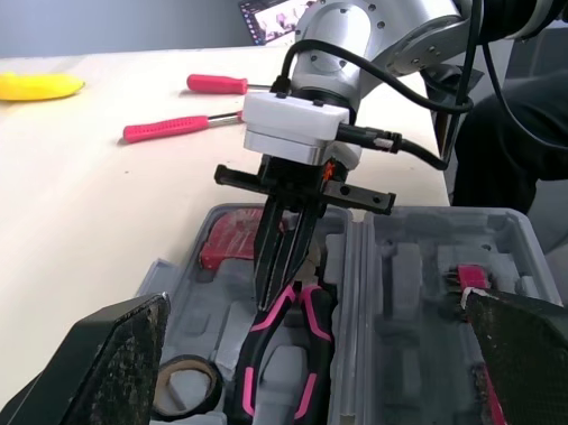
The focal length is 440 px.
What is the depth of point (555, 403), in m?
0.070
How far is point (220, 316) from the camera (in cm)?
29.2
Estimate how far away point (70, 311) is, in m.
0.319
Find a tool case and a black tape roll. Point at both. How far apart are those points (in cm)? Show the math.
Tool case: pixel (406, 356), depth ≈ 25.6 cm
Black tape roll: pixel (188, 361), depth ≈ 26.4 cm
Offset across the image ≈ 12.9 cm
Depth offset = 26.4 - 25.6 = 0.8 cm
Total distance = sqrt(offset across the image^2 + depth offset^2) = sqrt(12.9^2 + 0.8^2) = 12.9 cm
